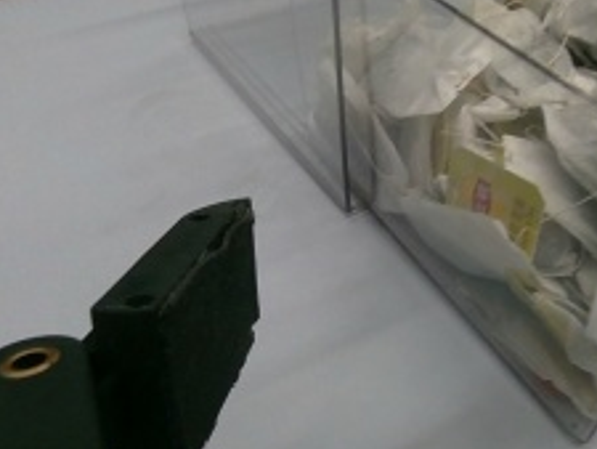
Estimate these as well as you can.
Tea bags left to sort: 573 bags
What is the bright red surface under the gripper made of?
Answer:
The surface isn't red; it's whitish-grey.
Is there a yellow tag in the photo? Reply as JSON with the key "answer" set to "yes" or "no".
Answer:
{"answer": "yes"}
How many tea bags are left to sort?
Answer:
573 bags
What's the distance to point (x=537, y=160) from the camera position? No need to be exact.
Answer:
~16 centimeters
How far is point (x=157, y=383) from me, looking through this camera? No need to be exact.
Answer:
~7 centimeters
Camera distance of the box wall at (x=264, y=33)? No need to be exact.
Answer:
~23 centimeters
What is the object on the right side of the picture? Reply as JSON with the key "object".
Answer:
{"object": "clear plastic container holding tea bags"}
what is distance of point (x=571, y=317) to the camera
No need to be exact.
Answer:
~13 centimeters
